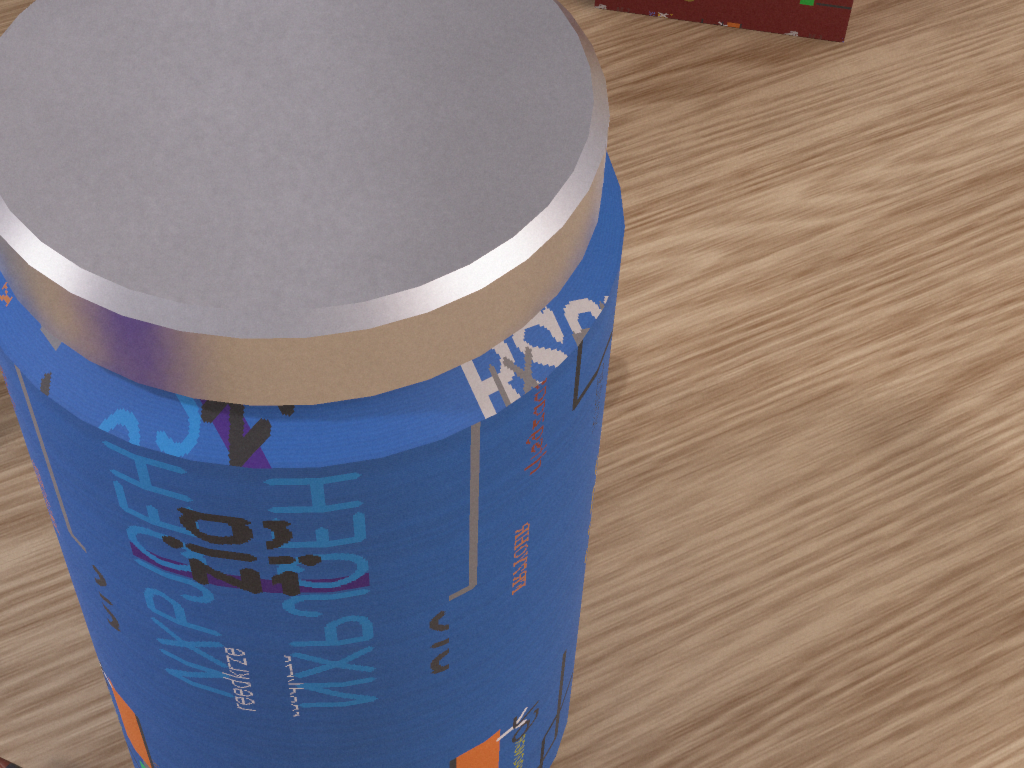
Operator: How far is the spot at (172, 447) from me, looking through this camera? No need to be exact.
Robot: ~178 millimeters
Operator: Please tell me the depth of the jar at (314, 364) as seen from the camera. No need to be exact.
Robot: ~169 millimeters
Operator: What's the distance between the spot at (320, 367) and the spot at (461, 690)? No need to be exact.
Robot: ~75 millimeters
